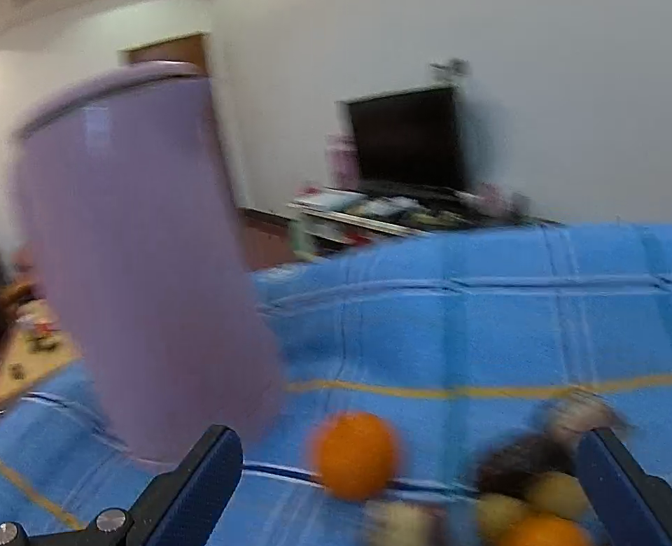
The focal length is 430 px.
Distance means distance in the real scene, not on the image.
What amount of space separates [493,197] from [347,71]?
1239mm

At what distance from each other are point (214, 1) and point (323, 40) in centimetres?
220.0

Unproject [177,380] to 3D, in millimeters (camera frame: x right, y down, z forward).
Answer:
(-90, 57, 223)

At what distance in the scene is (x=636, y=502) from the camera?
0.061 meters

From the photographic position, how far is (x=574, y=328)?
249 mm

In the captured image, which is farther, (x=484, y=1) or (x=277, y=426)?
(x=484, y=1)

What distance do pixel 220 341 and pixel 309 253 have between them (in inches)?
95.11

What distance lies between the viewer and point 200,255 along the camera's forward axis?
8.90 inches

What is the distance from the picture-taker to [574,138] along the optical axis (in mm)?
1274

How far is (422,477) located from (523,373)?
0.096 meters

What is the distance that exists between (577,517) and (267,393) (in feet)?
0.639

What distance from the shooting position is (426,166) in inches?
70.79

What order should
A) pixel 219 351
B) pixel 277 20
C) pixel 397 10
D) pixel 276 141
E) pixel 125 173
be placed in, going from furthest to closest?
pixel 276 141 → pixel 277 20 → pixel 397 10 → pixel 219 351 → pixel 125 173

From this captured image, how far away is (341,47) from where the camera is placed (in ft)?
7.301

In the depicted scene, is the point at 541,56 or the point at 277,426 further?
the point at 541,56

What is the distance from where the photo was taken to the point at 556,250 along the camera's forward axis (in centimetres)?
29.1

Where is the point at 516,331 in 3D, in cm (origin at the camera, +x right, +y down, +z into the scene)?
(11.8, 3.8, 26.2)

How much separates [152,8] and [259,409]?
15.456ft

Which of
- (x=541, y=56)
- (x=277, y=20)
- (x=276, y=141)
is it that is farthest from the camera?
(x=276, y=141)

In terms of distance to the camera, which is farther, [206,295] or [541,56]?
[541,56]

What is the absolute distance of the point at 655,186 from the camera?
1062 mm

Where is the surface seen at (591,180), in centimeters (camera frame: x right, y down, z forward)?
(86.4, -34.0, 127.1)

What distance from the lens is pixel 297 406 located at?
11.05 inches
